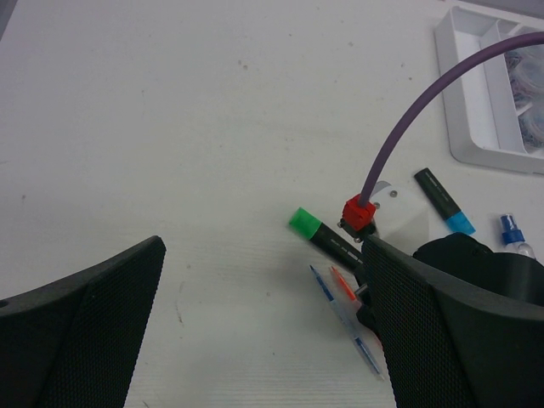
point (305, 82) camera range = 476 mm.
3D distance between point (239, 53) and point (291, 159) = 178 mm.
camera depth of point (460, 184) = 468 mm.
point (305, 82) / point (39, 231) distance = 379 mm.
